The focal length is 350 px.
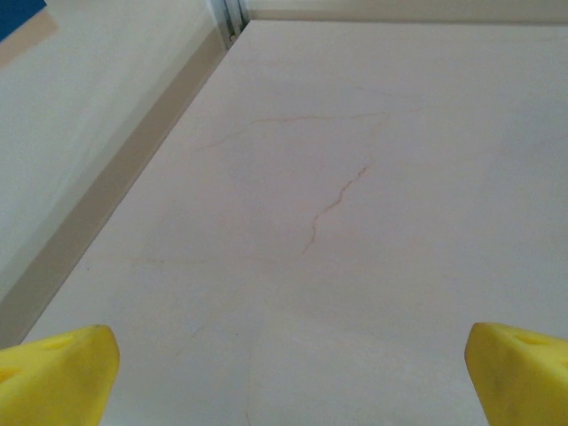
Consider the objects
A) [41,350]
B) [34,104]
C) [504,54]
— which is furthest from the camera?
[504,54]

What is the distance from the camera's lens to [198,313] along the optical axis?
0.245 metres

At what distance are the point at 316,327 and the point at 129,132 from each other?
0.981ft

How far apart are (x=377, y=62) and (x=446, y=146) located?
0.135 m

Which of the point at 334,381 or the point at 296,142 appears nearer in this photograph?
the point at 334,381

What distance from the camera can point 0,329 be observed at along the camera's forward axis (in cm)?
26.6

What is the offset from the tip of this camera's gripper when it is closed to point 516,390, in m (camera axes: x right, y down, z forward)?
(0.048, 0.003, -0.020)

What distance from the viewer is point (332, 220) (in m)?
0.269

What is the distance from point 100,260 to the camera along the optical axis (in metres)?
0.284

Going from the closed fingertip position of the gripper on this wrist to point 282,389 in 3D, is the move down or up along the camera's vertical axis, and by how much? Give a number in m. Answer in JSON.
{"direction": "down", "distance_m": 0.071}

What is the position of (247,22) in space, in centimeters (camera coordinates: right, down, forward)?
(-5.4, -27.4, 50.1)

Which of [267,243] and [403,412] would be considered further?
[267,243]

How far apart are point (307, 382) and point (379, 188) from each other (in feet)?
0.502

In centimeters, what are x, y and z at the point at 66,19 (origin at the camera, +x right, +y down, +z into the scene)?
(-19.2, -17.0, 30.3)

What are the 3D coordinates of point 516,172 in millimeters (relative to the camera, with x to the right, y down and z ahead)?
(177, -30, 264)

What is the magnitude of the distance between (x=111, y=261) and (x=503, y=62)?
0.402 m

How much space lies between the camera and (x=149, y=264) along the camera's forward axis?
27.5cm

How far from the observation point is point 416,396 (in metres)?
0.195

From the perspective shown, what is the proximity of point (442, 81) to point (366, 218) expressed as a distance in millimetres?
175

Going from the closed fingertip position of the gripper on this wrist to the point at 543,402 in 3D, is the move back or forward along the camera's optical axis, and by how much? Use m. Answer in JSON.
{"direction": "back", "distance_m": 0.027}

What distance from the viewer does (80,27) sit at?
0.317 meters

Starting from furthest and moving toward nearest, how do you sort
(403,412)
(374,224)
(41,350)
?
(374,224)
(403,412)
(41,350)

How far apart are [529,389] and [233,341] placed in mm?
187

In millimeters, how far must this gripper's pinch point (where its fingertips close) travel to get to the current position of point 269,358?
139

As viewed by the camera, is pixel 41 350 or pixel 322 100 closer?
pixel 41 350

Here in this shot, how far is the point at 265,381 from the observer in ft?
0.699

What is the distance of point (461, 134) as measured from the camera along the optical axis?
294mm
